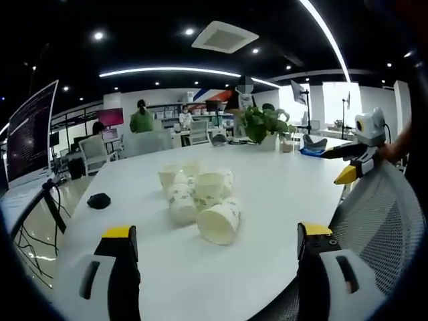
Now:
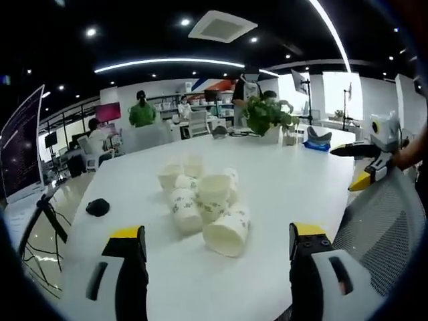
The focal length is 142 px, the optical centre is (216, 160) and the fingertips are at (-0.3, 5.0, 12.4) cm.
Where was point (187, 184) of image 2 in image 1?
[184, 181]
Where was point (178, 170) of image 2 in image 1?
[177, 170]
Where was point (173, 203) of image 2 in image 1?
[170, 196]
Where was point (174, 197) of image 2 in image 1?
[172, 190]
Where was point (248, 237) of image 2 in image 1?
[239, 227]
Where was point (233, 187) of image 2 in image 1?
[227, 185]
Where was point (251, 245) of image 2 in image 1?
[243, 236]
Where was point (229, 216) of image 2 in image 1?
[221, 206]
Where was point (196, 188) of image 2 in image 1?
[192, 185]
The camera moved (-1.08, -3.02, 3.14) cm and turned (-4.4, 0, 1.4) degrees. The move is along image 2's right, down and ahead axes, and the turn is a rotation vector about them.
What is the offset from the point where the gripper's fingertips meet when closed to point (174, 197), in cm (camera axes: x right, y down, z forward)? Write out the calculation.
Same point in image 1: (172, 190)
Lens distortion: small
With the camera's turn undone = (172, 190) rotated by (4.4, 0, -1.4) degrees = (173, 180)
Shift in y = 180 − 197 = -17 px
Pixels from centre = 180 − 160 = 20 px
Depth = (focal length × move down − pixels from centre × move ahead) ÷ shift = (142 × (-3.02) − 20 × 3.14) ÷ (-17) = (-428.84 − 62.8) ÷ (-17) = -491.64 ÷ (-17) = 28.9 cm
Right of the camera ≈ -9.1 cm
Down from the camera ≈ 8.1 cm
Offset = (right, down, depth) − fingertips = (-9.1, 8.1, 28.9) − (-0.3, 5.0, 12.4) = (-8.8, 3.1, 16.5) cm
Between the fingers? no
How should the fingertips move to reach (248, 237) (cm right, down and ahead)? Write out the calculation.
Same point in image 1: (239, 227)
Lens distortion: too large to triangulate
Depth by eye ≈ 24.0 cm
Right of the camera ≈ 6.1 cm
Down from the camera ≈ 15.0 cm
Offset = (right, down, depth) − fingertips = (6.1, 15.0, 24.0) − (-0.3, 5.0, 12.4) = (6.4, 10.0, 11.6) cm
Between the fingers? no
